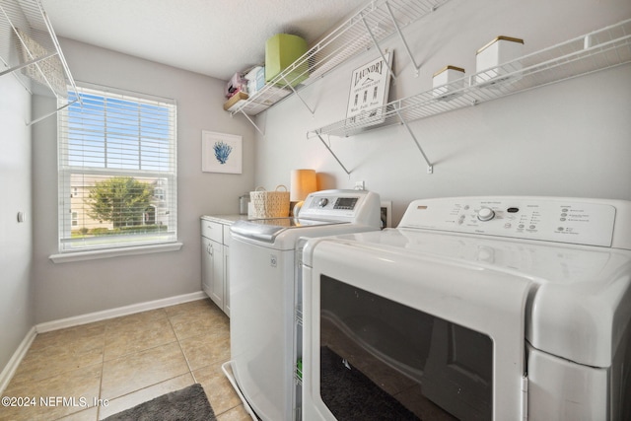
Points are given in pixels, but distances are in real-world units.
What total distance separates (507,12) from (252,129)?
265 cm

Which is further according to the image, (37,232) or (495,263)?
(37,232)

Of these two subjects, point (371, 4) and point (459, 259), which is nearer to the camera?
point (459, 259)

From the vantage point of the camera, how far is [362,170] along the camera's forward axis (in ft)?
6.06

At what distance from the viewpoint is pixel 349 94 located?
1868 millimetres

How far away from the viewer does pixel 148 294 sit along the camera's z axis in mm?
2688

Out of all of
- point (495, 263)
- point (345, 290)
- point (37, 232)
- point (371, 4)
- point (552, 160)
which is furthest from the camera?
point (37, 232)

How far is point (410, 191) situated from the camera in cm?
154

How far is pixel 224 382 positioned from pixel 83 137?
2371mm

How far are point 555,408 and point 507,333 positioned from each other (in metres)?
0.11

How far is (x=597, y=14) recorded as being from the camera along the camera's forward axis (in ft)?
3.04

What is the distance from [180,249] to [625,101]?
10.6 ft

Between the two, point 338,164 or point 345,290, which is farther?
point 338,164

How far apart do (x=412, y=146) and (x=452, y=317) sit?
1195 millimetres

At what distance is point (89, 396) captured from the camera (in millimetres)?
1520

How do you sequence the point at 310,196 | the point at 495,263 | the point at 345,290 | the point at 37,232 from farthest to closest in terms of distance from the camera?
the point at 37,232
the point at 310,196
the point at 345,290
the point at 495,263

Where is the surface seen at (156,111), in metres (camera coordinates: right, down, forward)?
(-1.60, -0.99, 2.71)

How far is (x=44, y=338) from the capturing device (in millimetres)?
2129

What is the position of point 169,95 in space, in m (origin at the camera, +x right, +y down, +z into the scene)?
(-1.49, -1.17, 2.75)

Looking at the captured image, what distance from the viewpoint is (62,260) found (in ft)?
7.51

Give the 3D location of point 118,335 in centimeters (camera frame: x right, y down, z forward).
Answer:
(-159, 101, 218)

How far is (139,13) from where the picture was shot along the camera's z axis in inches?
76.5

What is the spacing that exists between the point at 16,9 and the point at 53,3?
304 mm
